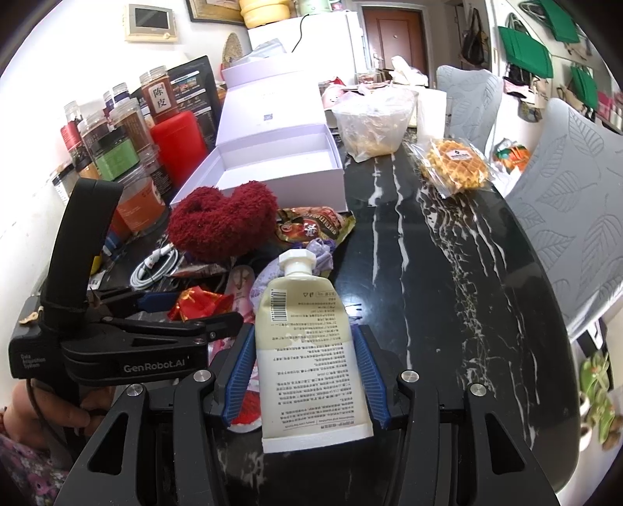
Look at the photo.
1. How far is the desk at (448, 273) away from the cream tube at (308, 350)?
16.6 centimeters.
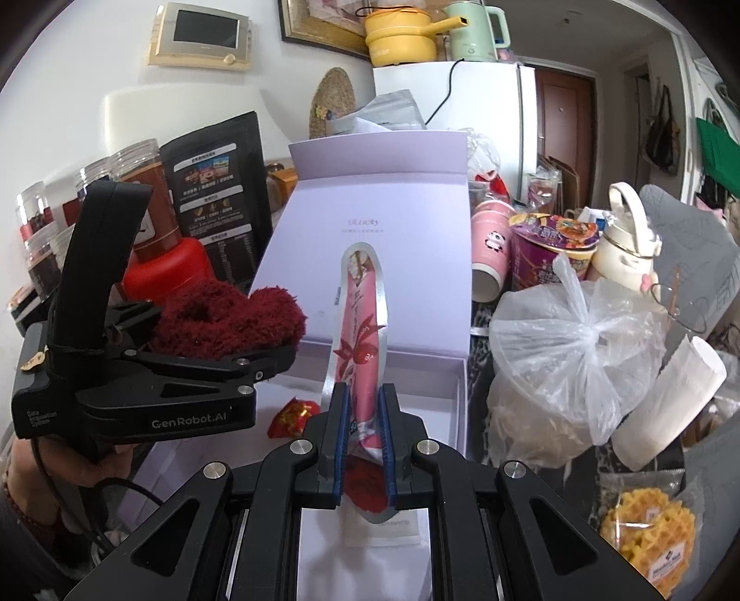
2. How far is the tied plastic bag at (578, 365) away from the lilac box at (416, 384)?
14.0 centimeters.
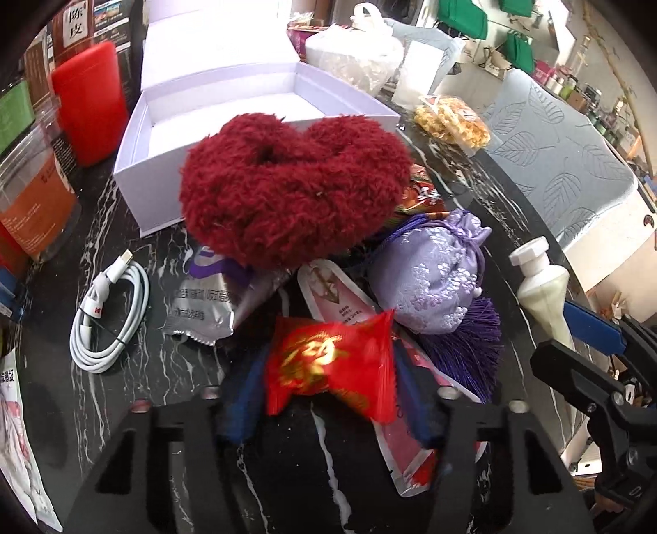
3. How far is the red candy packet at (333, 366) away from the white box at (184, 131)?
29.0 centimeters.
